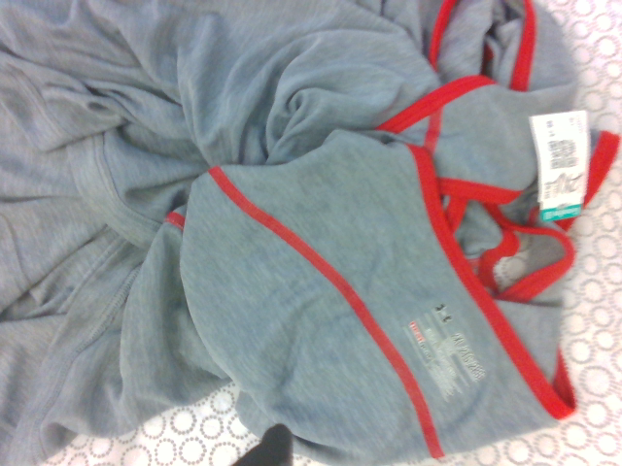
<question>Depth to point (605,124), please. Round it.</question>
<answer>15 inches</answer>
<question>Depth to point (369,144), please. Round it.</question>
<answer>13 inches</answer>
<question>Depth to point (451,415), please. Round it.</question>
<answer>12 inches</answer>
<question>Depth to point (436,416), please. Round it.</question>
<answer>12 inches</answer>
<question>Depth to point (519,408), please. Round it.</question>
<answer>12 inches</answer>
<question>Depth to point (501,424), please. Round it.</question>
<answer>12 inches</answer>
